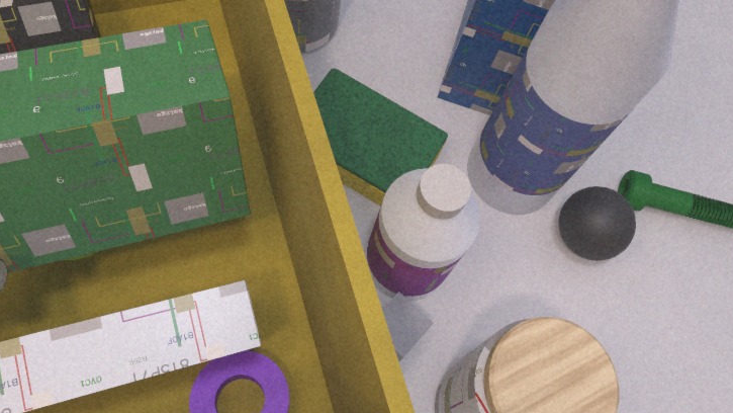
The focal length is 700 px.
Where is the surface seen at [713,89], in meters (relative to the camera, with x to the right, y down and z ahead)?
(0.316, -0.106, 0.627)

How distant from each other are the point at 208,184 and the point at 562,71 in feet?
0.690

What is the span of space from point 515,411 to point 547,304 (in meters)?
0.181

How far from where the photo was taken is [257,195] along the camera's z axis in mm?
534

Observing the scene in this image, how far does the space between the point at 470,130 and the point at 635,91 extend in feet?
0.672

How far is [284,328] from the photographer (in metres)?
0.499

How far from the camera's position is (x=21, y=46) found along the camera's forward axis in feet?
1.568

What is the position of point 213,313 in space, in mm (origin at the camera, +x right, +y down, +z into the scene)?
(-84, 59, 390)

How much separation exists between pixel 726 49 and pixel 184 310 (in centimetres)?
54.9

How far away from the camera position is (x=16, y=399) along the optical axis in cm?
36.2

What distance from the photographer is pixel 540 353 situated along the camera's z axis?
0.377 metres

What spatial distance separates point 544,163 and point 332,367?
195mm

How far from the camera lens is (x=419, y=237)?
0.422m

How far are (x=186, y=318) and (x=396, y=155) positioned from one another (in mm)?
211

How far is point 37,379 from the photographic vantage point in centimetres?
36.6

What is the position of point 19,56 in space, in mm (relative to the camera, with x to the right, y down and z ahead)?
(-182, -79, 371)

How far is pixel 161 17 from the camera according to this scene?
0.584 m

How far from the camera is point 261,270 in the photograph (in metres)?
0.512
